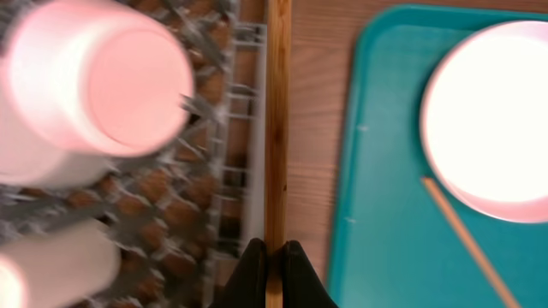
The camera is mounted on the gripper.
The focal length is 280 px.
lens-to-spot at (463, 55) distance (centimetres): 26.4
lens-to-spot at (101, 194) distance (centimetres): 28.4
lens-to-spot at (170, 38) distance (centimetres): 20.0
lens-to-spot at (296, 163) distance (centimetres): 29.2
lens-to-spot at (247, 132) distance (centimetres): 29.0
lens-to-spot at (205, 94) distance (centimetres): 29.2
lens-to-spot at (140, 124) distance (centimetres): 19.6
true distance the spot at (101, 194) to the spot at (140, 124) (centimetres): 13.6
